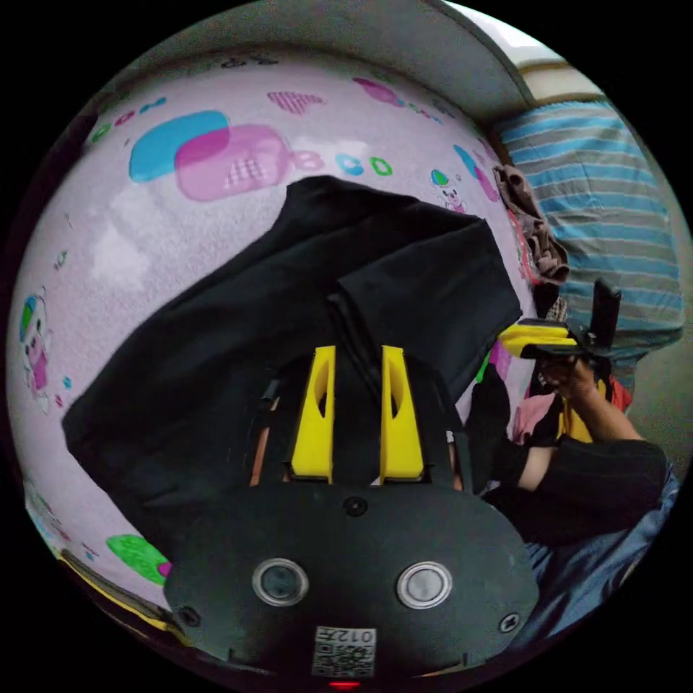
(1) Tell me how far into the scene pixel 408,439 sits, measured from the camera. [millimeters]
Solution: 70
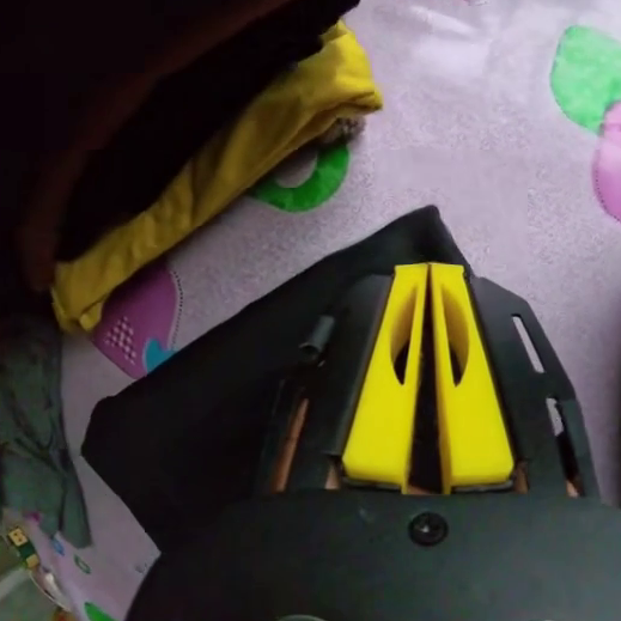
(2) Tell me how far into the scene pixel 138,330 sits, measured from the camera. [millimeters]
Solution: 276
